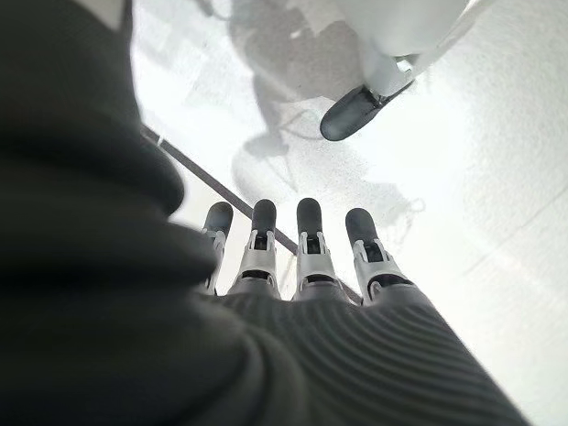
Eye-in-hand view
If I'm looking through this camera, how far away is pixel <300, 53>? 20.7 inches.
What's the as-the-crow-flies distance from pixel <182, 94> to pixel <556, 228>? 30.8 inches.
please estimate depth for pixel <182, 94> 22.7 inches.
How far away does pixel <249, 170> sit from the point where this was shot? 23.3 inches.
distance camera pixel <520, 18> 18.3 inches.
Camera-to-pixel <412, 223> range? 22.7 inches.
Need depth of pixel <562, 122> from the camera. 19.5 inches.
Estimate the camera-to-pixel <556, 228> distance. 21.2 inches.
